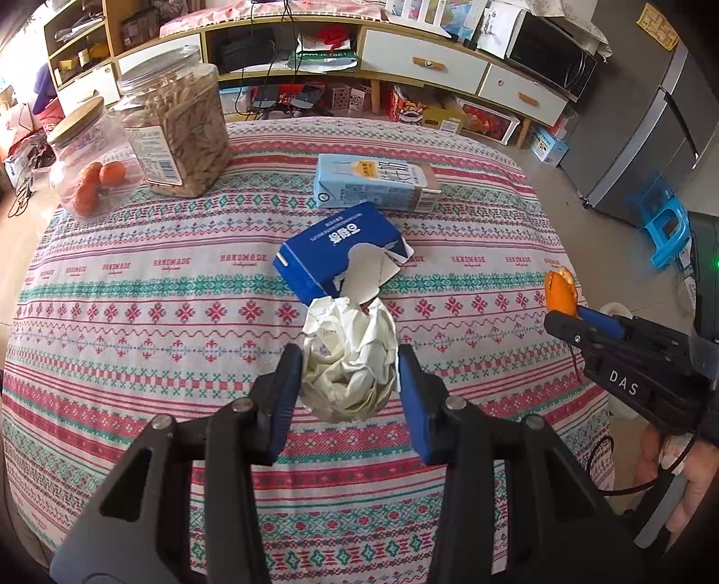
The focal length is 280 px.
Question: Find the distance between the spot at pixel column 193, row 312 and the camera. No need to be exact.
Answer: Around 20 cm

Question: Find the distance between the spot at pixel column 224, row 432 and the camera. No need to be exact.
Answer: Around 6 cm

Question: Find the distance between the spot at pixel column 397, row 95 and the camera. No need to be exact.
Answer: Around 86 cm

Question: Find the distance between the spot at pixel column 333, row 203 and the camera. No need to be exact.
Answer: Around 25 cm

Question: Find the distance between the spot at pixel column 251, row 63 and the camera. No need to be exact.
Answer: Around 71 cm

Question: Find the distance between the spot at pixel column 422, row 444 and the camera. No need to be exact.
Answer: Around 7 cm

